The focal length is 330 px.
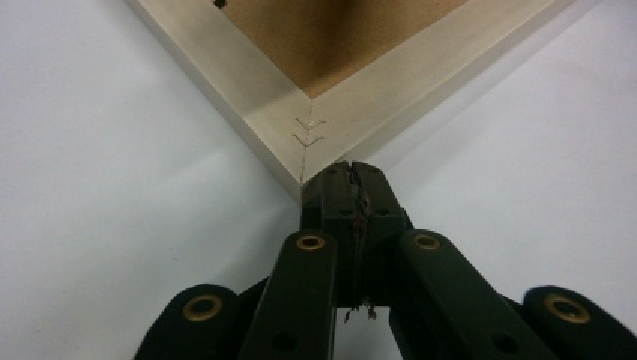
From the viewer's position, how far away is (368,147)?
0.104 metres

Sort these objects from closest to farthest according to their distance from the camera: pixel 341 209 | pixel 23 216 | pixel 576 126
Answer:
pixel 341 209, pixel 23 216, pixel 576 126

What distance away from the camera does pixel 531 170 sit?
4.88 inches

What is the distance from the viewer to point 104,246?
10.8 cm

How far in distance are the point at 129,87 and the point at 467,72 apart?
141 mm

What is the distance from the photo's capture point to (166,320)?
5.4 centimetres

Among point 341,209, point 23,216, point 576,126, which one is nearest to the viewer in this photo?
point 341,209

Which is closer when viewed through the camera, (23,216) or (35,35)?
(23,216)

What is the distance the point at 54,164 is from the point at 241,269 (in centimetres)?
8.2

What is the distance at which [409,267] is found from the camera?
0.214ft

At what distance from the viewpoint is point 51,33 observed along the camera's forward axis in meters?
0.148

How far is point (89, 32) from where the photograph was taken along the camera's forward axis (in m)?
0.149

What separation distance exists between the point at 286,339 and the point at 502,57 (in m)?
0.156

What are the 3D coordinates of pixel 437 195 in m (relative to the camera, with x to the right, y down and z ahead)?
(0.043, 0.006, 0.119)

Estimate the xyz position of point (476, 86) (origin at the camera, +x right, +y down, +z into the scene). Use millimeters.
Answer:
(69, -41, 140)

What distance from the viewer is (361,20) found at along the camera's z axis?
152mm

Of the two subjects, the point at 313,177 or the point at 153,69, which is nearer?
the point at 313,177

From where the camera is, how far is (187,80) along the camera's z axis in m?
0.139

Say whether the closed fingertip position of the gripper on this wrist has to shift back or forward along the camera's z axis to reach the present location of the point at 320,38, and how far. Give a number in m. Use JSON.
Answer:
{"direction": "forward", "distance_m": 0.028}

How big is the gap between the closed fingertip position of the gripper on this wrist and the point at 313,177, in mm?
26

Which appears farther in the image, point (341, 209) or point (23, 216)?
point (23, 216)

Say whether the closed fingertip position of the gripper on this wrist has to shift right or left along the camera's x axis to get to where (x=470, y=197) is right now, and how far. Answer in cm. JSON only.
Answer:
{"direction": "right", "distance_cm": 4.6}

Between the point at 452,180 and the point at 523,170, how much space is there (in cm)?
2.9

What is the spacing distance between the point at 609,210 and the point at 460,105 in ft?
0.215

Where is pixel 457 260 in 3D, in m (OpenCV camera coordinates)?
(0.028, 0.016, 0.065)

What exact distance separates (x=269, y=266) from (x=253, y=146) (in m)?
0.043

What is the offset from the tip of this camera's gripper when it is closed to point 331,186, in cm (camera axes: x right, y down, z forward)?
(-0.6, -0.6, -2.7)
